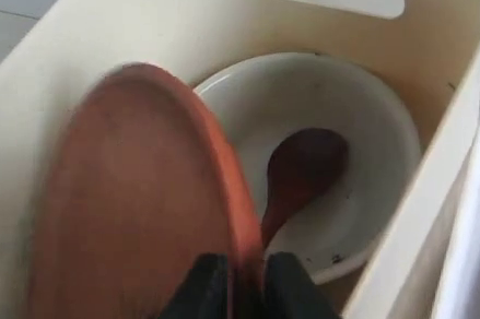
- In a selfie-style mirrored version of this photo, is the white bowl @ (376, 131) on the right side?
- No.
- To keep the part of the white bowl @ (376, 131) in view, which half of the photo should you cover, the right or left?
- Left.
